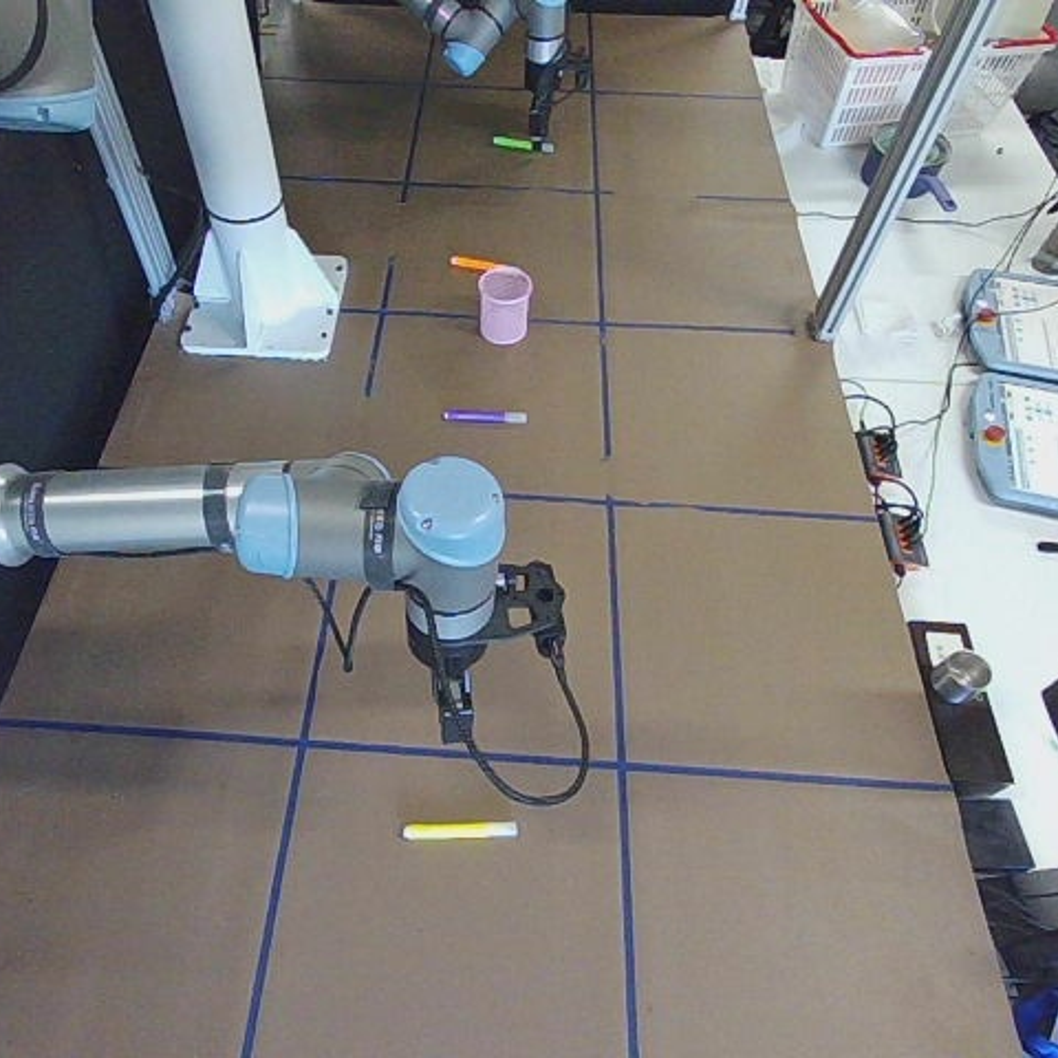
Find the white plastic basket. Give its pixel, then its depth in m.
(851, 62), 1.799 m
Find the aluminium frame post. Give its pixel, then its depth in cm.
(825, 322), 141.0 cm
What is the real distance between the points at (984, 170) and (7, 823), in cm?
235.7
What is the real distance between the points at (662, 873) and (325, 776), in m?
0.413
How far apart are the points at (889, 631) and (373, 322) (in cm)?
96.0
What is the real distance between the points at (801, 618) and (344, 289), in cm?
96.0
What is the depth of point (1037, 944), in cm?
94.2
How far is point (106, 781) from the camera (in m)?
0.996
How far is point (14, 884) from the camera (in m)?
0.929
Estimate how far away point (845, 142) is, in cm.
196.8
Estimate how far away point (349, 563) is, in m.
0.586
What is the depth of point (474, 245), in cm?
159.3
